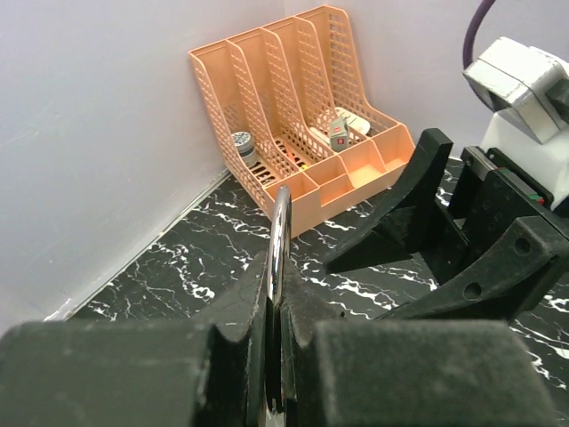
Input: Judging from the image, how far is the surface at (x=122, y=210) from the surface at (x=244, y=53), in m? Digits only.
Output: 0.406
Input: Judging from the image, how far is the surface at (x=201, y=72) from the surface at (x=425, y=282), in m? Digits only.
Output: 0.557
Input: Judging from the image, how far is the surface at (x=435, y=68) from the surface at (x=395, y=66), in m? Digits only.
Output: 0.084
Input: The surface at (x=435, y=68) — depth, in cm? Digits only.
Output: 69.5
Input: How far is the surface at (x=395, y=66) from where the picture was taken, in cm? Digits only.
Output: 74.1
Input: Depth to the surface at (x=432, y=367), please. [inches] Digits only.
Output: 1.2
